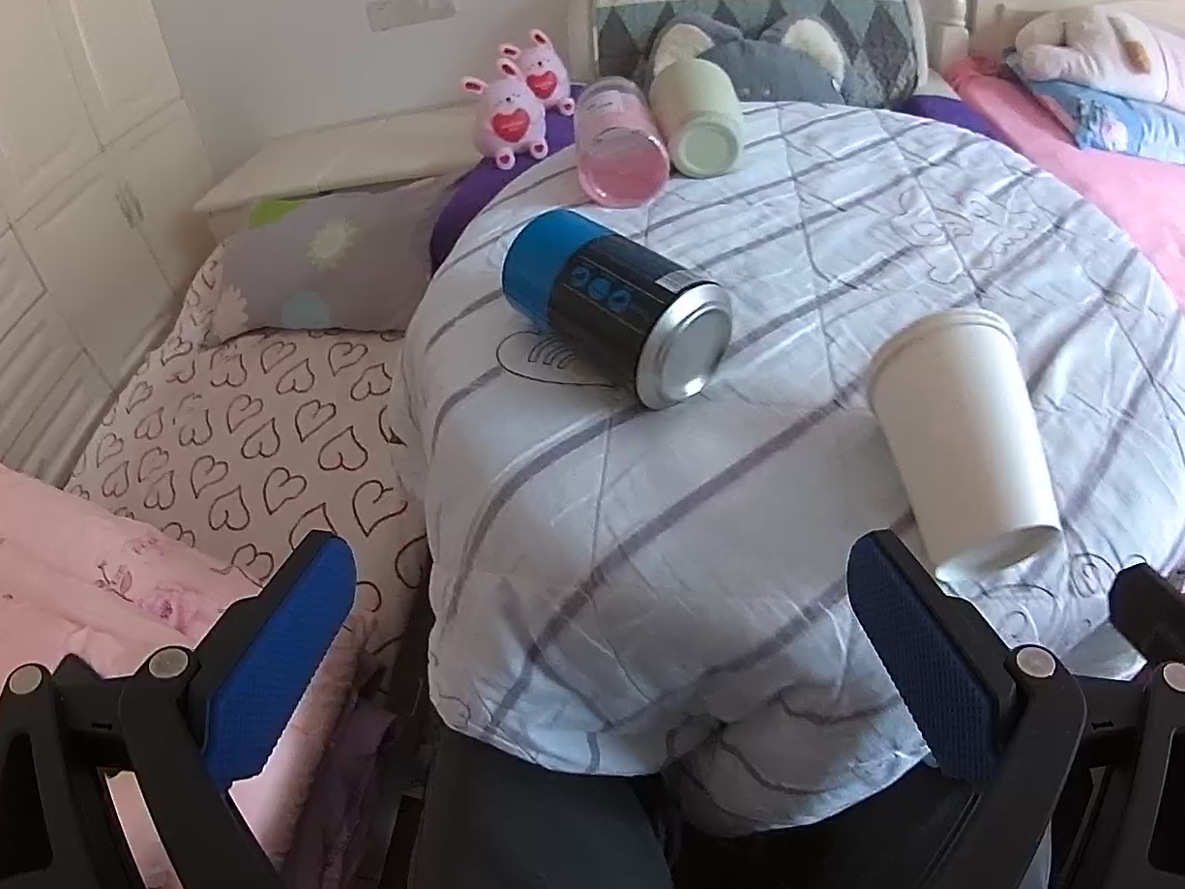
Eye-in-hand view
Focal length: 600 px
Prompt: In a horizontally flipped copy of this photo, which side would the pink jar at (623,162) be on compared with the white paper cup at (946,384), left or right?
Response: Right.

Prompt: Is it accurate to tell a viewer of this photo that the pink jar at (623,162) sits on the right side of the white paper cup at (946,384)?
Response: No.

Prompt: If y grows downward from the top of the photo, does the white paper cup at (946,384) have a bigger y than the pink jar at (623,162)?
Response: Yes.

Prompt: If this scene were split into depth-ordered layers for compositing, would the layer for the pink jar at (623,162) sit below the layer for the white paper cup at (946,384)?
Response: Yes.

